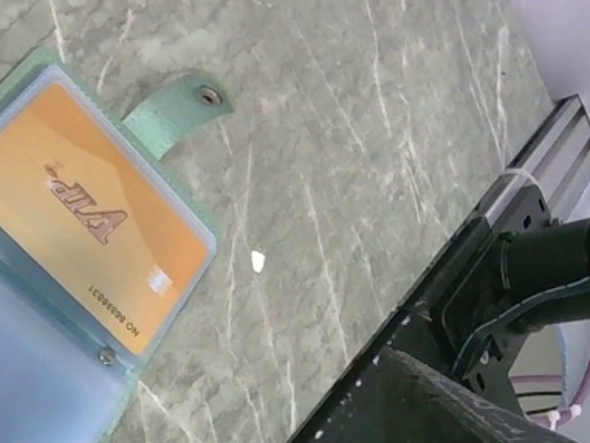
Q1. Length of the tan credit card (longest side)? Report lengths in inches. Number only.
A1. 3.4

